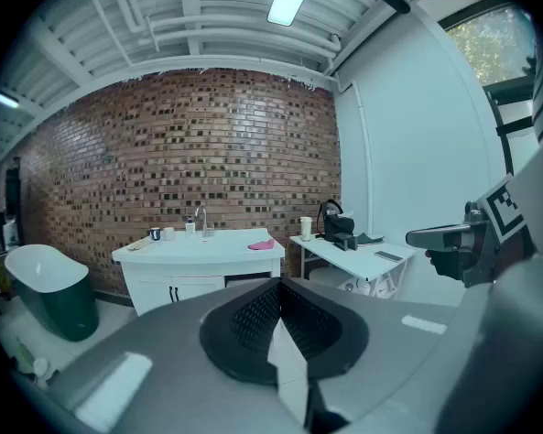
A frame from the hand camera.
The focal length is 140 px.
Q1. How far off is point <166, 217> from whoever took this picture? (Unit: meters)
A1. I'd say 1.019 m.

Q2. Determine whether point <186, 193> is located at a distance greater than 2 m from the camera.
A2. No.

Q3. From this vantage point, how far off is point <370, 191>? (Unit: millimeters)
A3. I'd estimate 1035 mm.

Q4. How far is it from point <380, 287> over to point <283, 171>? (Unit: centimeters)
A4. Around 117.6 cm.

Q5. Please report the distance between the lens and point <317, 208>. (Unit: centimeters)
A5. That's 137.3 cm.

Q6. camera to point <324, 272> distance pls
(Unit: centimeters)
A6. About 116.0 cm.

